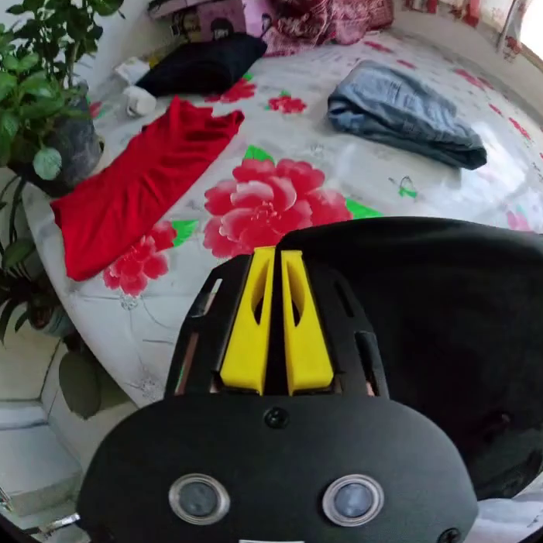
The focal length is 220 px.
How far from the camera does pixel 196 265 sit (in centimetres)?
23.9

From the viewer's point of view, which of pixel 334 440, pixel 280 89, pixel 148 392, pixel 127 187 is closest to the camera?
pixel 334 440

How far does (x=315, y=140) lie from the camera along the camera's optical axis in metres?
0.294

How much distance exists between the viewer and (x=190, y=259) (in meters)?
0.241

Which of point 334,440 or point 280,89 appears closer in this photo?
point 334,440

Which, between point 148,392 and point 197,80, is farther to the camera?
point 197,80

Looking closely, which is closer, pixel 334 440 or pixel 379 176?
pixel 334 440

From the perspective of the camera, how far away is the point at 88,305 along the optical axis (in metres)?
0.221

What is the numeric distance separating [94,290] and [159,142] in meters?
0.242

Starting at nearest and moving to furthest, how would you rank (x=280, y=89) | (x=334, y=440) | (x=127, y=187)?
(x=334, y=440)
(x=127, y=187)
(x=280, y=89)

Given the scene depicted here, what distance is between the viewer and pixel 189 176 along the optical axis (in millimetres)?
266

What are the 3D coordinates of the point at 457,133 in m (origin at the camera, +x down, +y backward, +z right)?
(-0.222, -0.231, 0.313)

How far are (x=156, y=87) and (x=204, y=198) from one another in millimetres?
372

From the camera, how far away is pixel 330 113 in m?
0.286

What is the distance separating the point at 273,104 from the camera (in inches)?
13.03

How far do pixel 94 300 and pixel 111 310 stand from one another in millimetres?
35

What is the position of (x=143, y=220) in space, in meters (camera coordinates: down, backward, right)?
(-0.063, -0.251, -0.167)

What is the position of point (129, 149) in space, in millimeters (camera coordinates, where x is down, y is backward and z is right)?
(-197, -286, -244)

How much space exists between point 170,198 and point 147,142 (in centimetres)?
13.8

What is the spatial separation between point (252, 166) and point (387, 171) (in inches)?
7.94

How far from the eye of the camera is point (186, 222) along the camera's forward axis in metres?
0.257

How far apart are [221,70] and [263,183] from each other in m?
0.283

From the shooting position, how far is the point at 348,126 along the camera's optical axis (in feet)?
0.942
